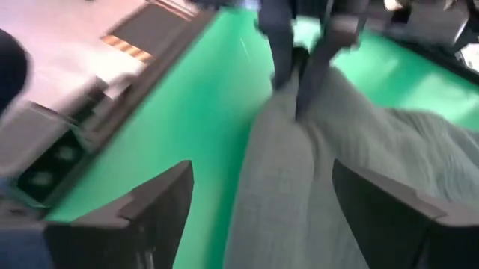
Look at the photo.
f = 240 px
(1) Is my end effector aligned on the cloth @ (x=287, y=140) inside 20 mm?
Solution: no
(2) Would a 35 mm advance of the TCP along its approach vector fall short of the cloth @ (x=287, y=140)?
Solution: yes
